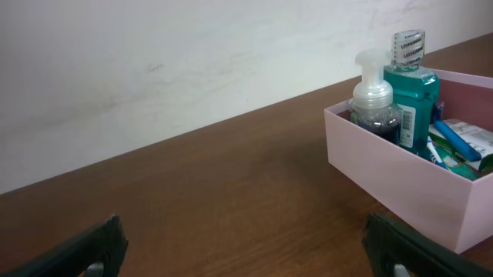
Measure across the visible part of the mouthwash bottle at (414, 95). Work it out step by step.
Actual size: about 14.1 cm
Edge pixels: (400, 32), (426, 143)
Apparent size = sqrt((426 - 400)^2 + (143 - 32)^2) = 114 px
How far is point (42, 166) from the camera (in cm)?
57.4
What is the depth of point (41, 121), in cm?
53.5
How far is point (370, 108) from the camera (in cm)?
28.8
